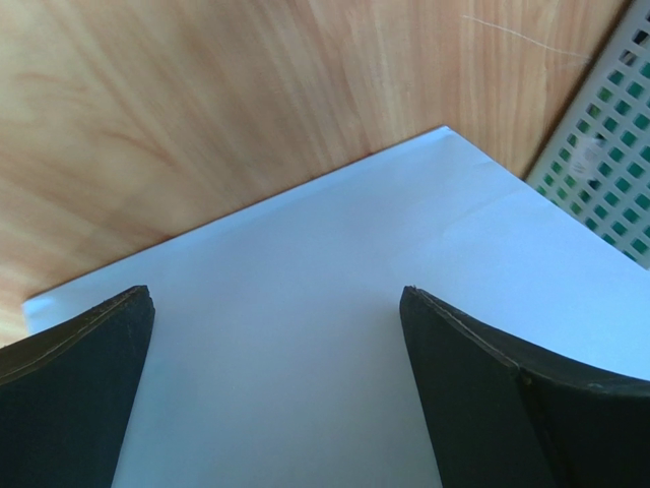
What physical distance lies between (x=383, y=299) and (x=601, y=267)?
0.076 metres

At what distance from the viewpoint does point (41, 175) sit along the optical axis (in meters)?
0.124

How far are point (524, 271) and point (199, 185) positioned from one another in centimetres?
12.3

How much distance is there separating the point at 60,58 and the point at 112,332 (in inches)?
2.87

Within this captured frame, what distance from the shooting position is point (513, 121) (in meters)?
0.275

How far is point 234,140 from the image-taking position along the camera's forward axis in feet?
0.524

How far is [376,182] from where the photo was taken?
200 mm

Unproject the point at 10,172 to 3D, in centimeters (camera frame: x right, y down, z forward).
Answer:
(-9.2, -2.1, 11.8)

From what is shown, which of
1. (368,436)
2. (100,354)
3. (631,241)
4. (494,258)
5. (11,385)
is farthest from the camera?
(631,241)

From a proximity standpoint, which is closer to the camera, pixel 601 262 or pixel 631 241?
pixel 601 262

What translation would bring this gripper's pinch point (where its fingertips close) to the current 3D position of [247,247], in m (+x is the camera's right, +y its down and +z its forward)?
(-0.015, -0.015, 0.025)

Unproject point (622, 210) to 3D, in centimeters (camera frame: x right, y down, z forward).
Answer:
(16.5, -1.9, 26.2)

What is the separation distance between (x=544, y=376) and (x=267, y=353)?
88 millimetres

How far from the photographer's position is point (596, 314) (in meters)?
0.148

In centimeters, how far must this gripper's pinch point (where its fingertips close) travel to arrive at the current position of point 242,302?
1.6

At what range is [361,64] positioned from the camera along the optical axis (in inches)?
6.72

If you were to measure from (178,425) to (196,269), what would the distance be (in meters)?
0.059

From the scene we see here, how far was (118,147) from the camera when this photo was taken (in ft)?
0.439

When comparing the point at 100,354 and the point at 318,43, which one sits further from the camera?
the point at 318,43

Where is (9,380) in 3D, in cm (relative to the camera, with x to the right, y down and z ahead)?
(-5.1, 2.2, 6.6)

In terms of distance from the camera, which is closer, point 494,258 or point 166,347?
point 166,347

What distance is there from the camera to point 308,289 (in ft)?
0.525

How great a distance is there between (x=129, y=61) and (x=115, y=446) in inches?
4.16

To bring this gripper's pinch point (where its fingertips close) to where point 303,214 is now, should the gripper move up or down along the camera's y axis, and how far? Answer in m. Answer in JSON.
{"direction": "up", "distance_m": 0.029}

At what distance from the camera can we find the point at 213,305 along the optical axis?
155 millimetres

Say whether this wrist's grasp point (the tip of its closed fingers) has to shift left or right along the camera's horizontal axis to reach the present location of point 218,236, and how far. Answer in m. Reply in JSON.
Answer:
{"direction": "left", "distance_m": 0.027}

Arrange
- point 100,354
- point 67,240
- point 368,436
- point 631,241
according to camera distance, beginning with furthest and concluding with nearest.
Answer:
point 631,241 > point 67,240 > point 368,436 > point 100,354
